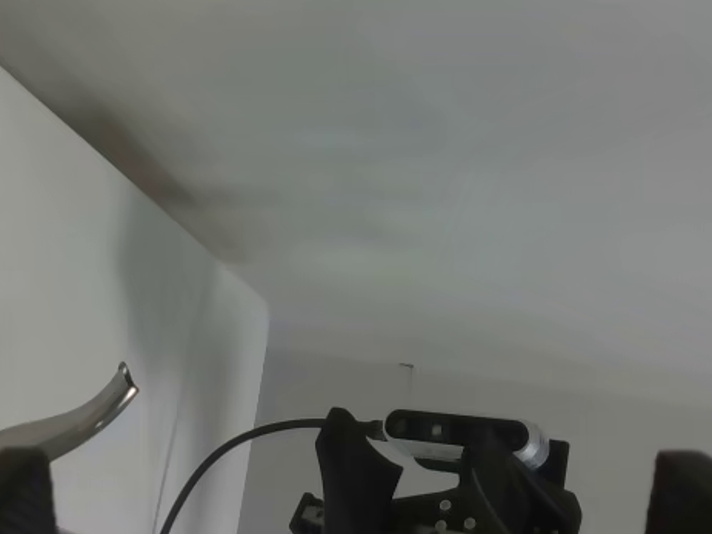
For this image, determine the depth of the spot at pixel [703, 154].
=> About 44.7 cm
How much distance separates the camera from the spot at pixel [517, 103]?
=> About 42.4 cm
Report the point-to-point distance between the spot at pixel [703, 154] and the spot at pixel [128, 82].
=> About 27.8 cm
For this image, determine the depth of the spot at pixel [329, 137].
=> About 48.5 cm
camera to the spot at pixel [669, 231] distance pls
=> About 53.9 cm
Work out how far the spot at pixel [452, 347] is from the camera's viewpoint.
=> About 85.3 cm
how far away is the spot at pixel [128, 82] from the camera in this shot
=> About 45.8 cm
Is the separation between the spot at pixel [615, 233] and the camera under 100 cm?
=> Yes
